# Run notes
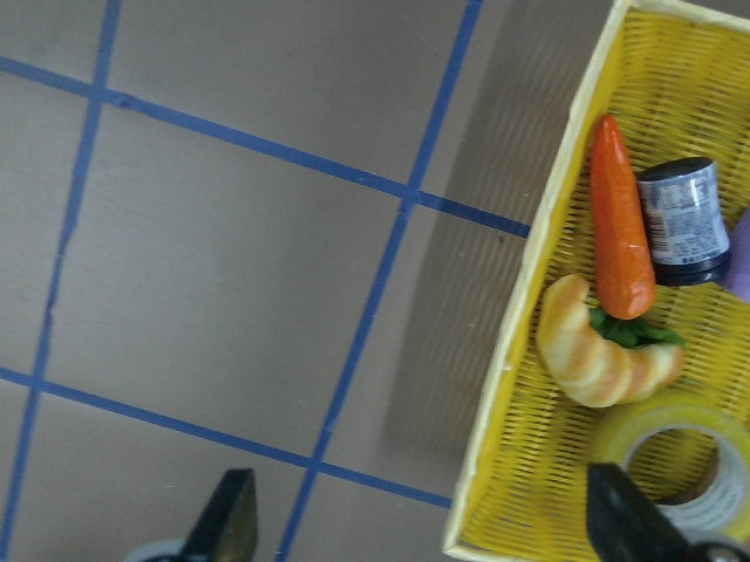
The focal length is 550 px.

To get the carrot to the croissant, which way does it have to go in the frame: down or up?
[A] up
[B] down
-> [B] down
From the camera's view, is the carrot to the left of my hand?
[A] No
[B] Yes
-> [A] No
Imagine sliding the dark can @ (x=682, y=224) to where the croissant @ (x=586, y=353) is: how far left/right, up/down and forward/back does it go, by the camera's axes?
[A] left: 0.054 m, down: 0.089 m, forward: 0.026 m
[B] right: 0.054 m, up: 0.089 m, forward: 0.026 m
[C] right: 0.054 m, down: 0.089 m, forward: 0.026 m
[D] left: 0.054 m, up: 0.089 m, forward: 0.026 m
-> [A] left: 0.054 m, down: 0.089 m, forward: 0.026 m
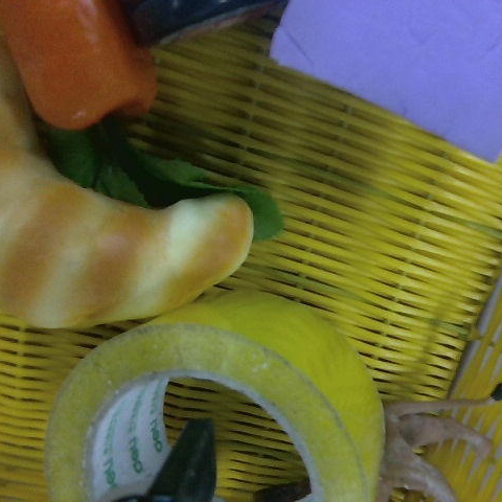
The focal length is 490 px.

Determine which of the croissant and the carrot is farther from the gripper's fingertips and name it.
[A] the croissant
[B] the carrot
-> [B] the carrot
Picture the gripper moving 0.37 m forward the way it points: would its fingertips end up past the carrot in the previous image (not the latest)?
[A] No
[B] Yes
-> [B] Yes
